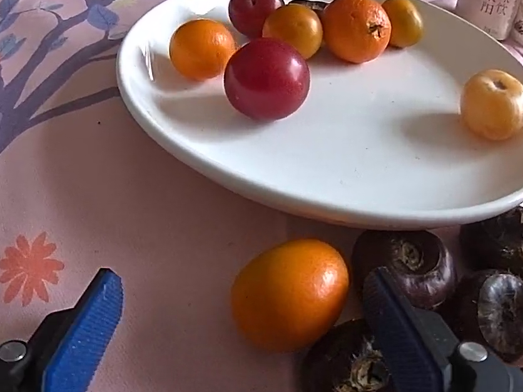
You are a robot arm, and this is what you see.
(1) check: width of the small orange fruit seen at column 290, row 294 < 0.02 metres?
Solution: No
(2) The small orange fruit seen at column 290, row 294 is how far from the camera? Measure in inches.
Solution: ~4.2 inches
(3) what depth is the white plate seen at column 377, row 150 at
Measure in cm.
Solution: ~18.1 centimetres
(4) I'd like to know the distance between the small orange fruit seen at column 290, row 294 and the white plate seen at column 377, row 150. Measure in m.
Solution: ~0.103 metres
